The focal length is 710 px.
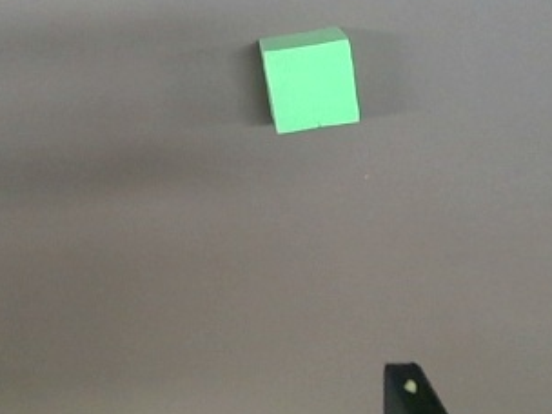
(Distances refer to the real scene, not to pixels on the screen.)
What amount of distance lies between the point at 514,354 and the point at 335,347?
15.6 centimetres

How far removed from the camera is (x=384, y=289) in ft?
2.018

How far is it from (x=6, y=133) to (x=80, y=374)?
0.231 metres

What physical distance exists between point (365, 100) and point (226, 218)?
149 millimetres

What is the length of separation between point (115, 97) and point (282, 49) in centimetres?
14.7

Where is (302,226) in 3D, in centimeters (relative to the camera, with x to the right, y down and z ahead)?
(2.1, 1.5, 58.9)

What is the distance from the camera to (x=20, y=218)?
0.578 meters

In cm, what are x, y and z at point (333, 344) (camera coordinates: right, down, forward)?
(4.8, 11.7, 63.4)

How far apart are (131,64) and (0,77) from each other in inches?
4.12

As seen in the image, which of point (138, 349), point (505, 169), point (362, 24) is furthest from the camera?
point (138, 349)

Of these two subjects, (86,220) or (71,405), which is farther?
(71,405)

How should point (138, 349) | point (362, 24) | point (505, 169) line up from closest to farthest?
point (362, 24)
point (505, 169)
point (138, 349)

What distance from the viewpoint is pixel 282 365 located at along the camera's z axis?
0.642m

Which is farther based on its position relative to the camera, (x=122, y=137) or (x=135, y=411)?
(x=135, y=411)

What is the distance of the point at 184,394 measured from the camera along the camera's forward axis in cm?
65.2

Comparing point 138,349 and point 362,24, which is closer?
point 362,24

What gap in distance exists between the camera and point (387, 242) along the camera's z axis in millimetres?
597

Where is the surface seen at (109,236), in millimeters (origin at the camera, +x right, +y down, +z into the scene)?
(-139, 25, 587)

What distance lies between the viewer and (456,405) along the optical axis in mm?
664

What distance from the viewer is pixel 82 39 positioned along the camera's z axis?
0.520 metres

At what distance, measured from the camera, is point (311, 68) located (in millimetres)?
479

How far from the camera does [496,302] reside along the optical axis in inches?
24.52

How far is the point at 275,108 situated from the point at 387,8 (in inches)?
4.74
